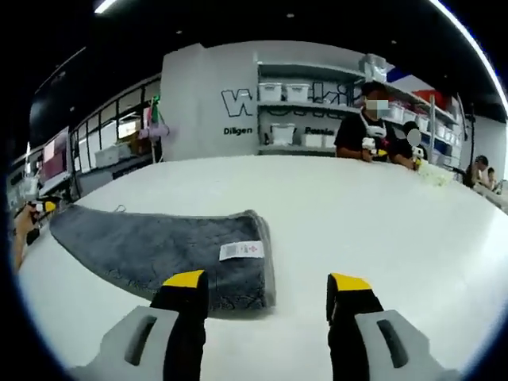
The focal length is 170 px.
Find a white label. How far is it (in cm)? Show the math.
Position in the image: (248, 249)
Opposite edges: (220, 252), (263, 248)
Size in the image = √((263 - 220)² + (252 - 248)²) = 43 px
Actual size ≈ 5.0 cm
Depth = focal length · actual size / size in the image = 170 · 5.0 / 43 = 19.8 cm
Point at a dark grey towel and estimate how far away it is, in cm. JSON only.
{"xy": [135, 250], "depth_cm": 19.0}
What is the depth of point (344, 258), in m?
0.19
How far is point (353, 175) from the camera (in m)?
0.56
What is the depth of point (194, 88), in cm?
218.3
